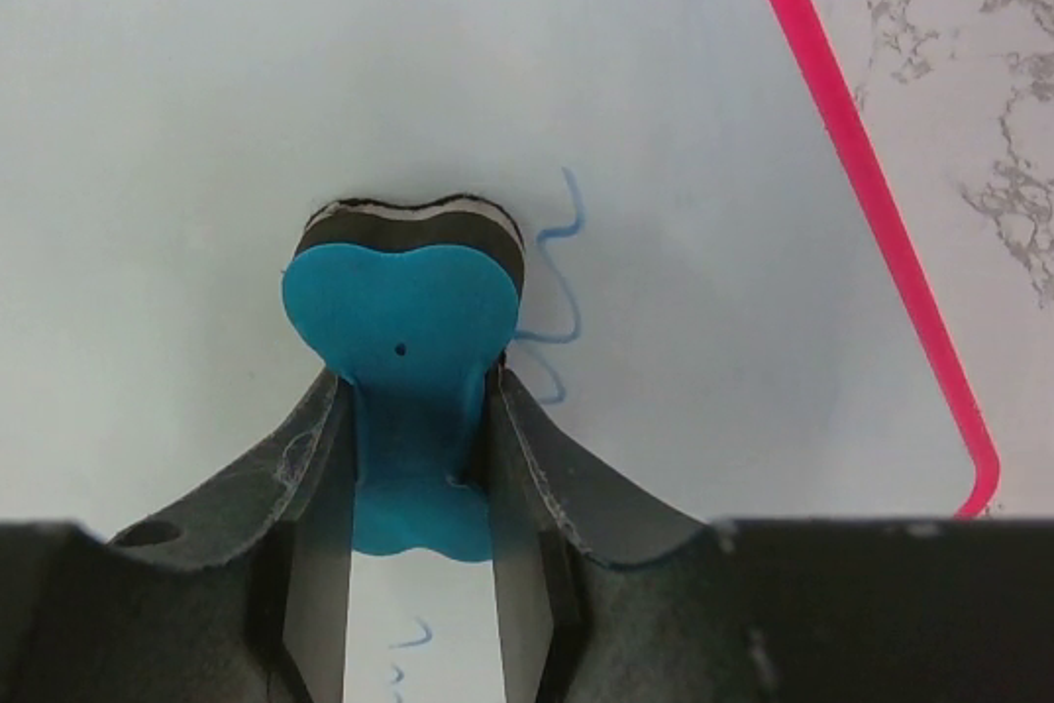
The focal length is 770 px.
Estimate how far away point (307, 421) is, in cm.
11.3
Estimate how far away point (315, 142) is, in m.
0.139
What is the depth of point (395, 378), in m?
0.129
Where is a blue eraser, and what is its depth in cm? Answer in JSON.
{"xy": [401, 326], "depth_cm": 12.5}
